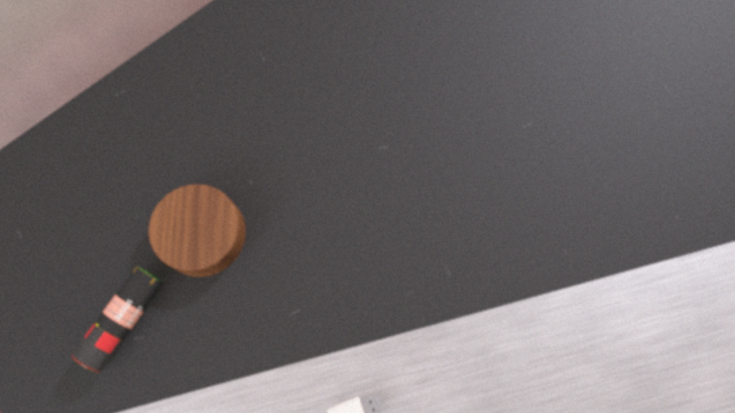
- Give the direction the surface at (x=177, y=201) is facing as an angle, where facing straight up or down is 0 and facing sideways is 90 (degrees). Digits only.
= 0
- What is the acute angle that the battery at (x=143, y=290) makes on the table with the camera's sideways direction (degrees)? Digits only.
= 57
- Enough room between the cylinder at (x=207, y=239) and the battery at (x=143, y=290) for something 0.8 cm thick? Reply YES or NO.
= YES
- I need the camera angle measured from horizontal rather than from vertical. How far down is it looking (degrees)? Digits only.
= 73
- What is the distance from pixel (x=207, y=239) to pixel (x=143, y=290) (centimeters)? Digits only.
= 5.3
